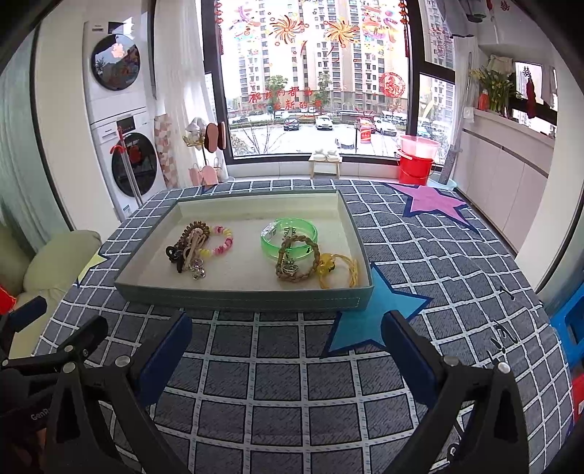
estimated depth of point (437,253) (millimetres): 263
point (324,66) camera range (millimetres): 1425
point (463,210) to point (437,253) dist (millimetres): 217
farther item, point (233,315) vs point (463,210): point (463,210)
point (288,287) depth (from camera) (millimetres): 240
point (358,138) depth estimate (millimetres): 1824
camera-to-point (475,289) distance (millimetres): 207
